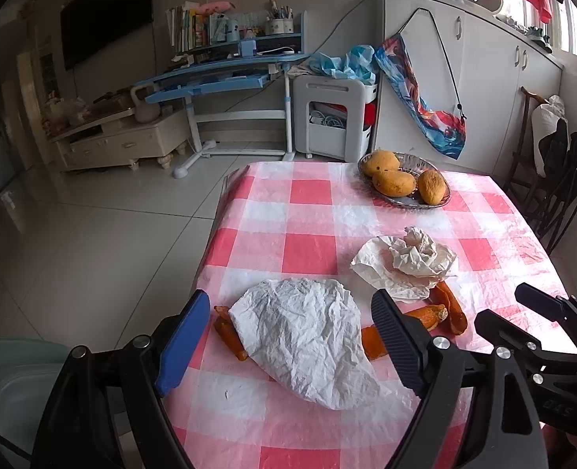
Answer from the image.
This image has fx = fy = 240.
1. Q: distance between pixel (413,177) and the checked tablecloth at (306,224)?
18.8 cm.
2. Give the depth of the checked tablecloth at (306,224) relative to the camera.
29.0 cm.
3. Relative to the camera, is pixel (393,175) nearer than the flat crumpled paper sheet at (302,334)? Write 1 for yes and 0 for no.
0
